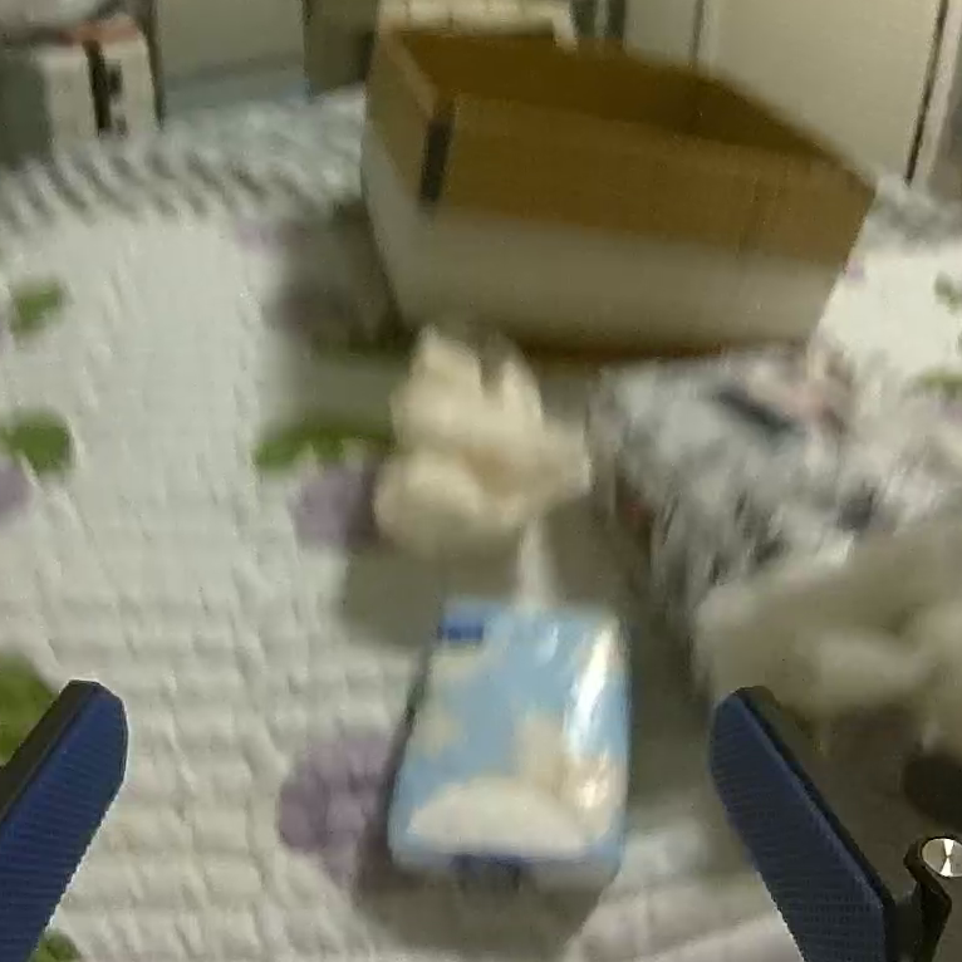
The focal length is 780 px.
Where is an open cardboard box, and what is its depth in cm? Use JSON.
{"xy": [623, 175], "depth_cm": 26.9}
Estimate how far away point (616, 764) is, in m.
0.166
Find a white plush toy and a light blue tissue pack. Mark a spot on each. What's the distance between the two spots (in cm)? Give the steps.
White plush toy: pixel (469, 437), depth: about 22.6 cm
Light blue tissue pack: pixel (509, 751), depth: about 16.8 cm
Difference across the image: about 7.4 cm
Depth difference = 22.6 - 16.8 = 5.8 cm
Distance = sqrt(difference across the image^2 + depth difference^2) = sqrt(7.4^2 + 5.8^2) = 9.4 cm
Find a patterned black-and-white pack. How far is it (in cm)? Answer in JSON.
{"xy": [737, 455], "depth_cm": 19.1}
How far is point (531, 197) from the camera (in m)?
0.272
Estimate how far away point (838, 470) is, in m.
0.169
